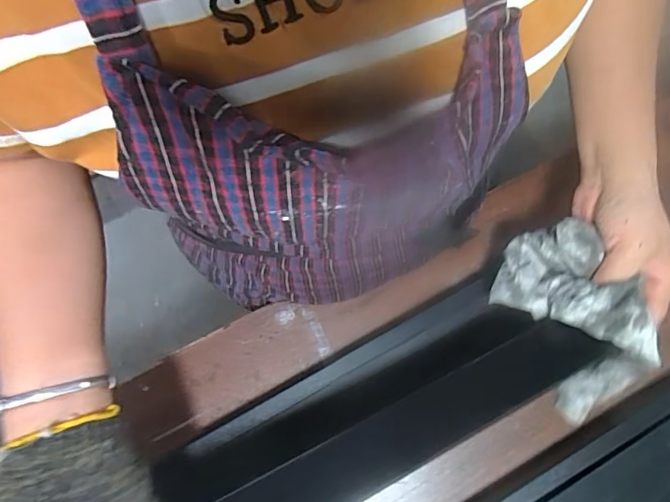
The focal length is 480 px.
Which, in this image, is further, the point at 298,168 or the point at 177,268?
the point at 177,268

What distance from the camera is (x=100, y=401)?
0.332m

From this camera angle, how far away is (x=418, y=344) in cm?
44.7

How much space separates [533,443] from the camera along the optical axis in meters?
0.442

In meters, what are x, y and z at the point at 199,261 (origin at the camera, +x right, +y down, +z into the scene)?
(-0.128, 0.010, 0.474)

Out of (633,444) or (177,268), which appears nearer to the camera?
(633,444)

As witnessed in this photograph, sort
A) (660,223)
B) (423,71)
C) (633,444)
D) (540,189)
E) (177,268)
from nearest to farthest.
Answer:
(423,71) → (660,223) → (633,444) → (540,189) → (177,268)

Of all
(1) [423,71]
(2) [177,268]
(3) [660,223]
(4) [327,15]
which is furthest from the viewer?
(2) [177,268]

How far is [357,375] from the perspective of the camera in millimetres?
457

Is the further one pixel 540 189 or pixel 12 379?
pixel 540 189

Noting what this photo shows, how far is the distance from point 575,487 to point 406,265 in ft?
0.822

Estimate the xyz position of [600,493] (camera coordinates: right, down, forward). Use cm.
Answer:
(23.7, 21.6, 40.3)

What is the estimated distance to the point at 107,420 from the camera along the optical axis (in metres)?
0.325

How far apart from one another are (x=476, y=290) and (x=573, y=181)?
0.546 feet

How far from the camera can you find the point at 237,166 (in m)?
0.238

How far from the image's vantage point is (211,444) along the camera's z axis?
0.438 metres

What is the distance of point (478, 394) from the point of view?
0.322 meters

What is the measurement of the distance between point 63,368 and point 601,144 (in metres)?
0.408

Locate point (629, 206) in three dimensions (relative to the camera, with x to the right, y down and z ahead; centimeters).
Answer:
(20.6, -3.1, 31.7)

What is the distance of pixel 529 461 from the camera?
43.5cm

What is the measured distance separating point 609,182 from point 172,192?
0.296m

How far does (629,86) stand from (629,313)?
0.167 meters

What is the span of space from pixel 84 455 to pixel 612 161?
15.80 inches
